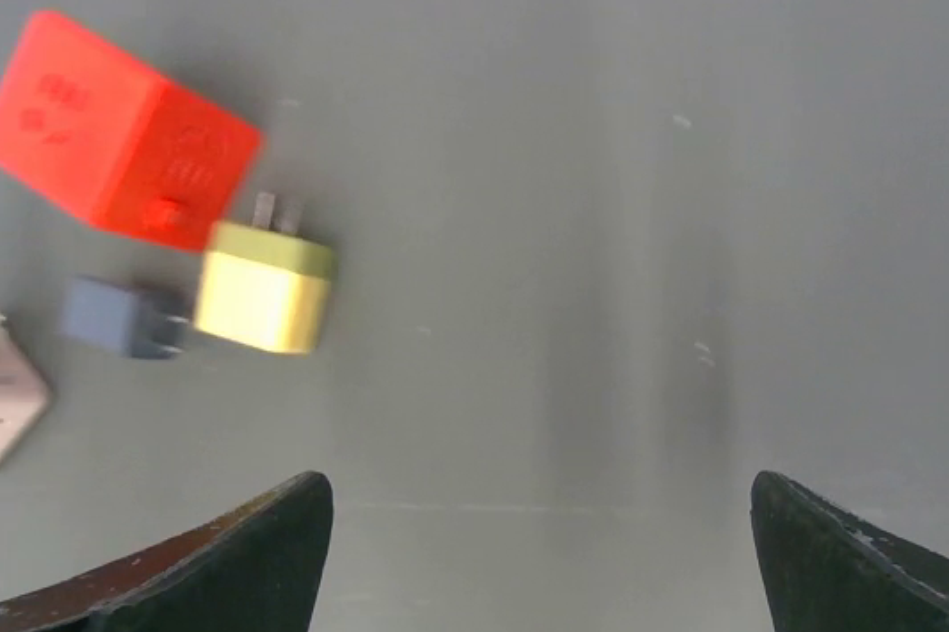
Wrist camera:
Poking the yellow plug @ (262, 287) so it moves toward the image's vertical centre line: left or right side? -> left
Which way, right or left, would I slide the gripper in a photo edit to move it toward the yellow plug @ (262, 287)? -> left
